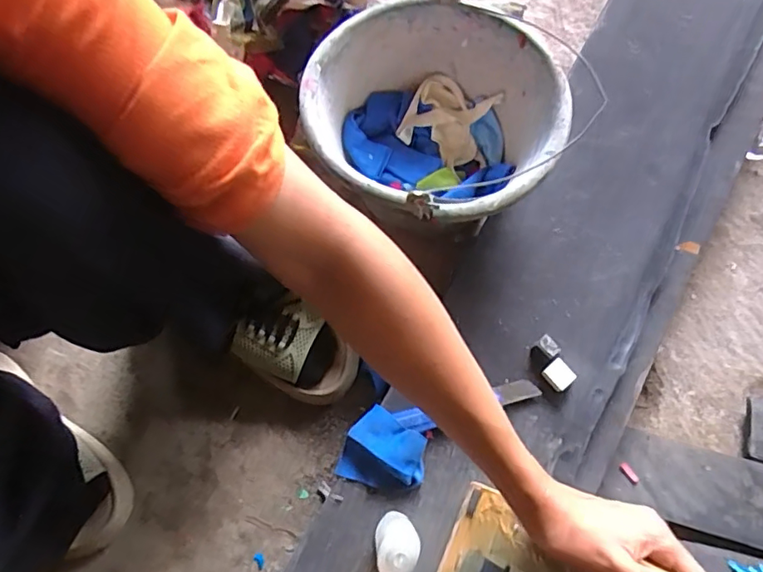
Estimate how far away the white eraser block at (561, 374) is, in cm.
51.1
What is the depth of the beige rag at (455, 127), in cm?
61.5
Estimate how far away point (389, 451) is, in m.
0.478
